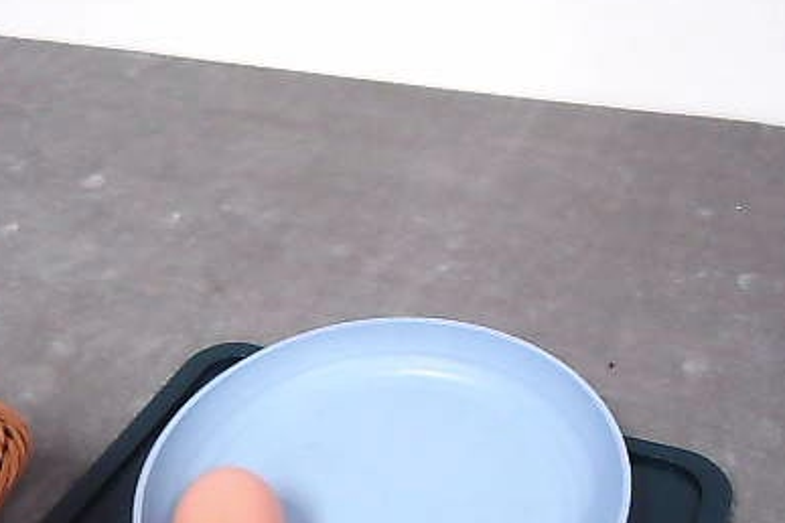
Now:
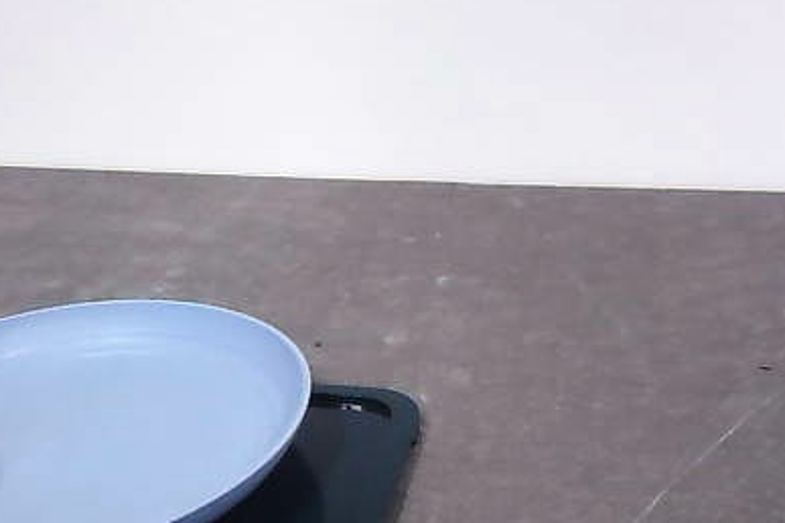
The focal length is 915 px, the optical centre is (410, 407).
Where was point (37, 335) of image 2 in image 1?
[344, 350]
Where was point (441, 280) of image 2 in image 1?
[744, 281]
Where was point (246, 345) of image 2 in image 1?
[553, 394]
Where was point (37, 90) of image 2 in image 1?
out of view
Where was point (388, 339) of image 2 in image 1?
[687, 367]
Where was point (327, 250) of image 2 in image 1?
[614, 222]
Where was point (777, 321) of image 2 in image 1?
out of view
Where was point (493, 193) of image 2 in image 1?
out of view
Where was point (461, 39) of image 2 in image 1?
out of view
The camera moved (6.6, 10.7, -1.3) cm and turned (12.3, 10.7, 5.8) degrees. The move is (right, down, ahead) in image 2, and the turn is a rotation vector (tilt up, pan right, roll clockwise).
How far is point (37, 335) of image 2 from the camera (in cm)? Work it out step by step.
Match in image 1: (344, 350)
Lens distortion: small
With the camera's turn undone = (344, 350) rotated by (-12.3, -10.7, -5.8) degrees = (170, 565)
Disparity in y = 565 − 335 = 230 px
Pixels from centre = 565 − 407 = 158 px
Depth = (focal length × move down − pixels from centre × move ahead) ÷ disparity = (915 × 10.7 − 158 × (-1.3)) ÷ 230 = (9790.5 − (-205.4)) ÷ 230 = 9995.9 ÷ 230 = 43.5 cm
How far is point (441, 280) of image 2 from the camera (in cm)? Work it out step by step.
Match in image 1: (744, 281)
Lens distortion: small
With the camera's turn undone = (744, 281) rotated by (-12.3, -10.7, -5.8) degrees = (555, 457)
Disparity in y = 457 − 280 = 177 px
Pixels from centre = 457 − 407 = 50 px
Depth = (focal length × move down − pixels from centre × move ahead) ÷ disparity = (915 × 10.7 − 50 × (-1.3)) ÷ 177 = (9790.5 − (-65)) ÷ 177 = 9855.5 ÷ 177 = 55.7 cm
